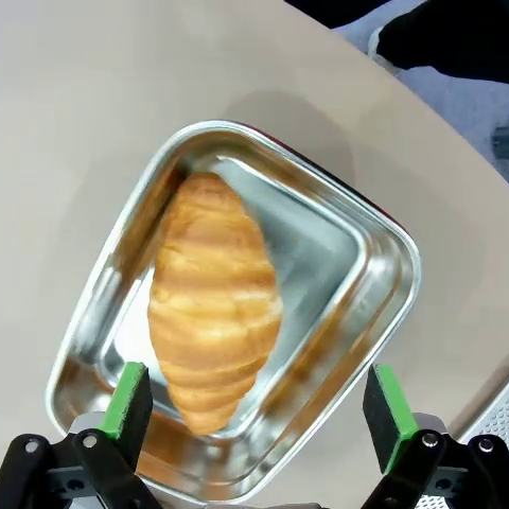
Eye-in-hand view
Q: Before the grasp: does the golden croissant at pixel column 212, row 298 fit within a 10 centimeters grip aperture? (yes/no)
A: yes
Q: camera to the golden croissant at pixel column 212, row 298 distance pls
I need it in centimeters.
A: Somewhere near 17.1 centimeters.
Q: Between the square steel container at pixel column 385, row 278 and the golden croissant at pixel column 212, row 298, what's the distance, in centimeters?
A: I get 8.4 centimeters.
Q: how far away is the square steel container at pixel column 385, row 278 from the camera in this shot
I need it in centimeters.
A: It's 18.3 centimeters away.
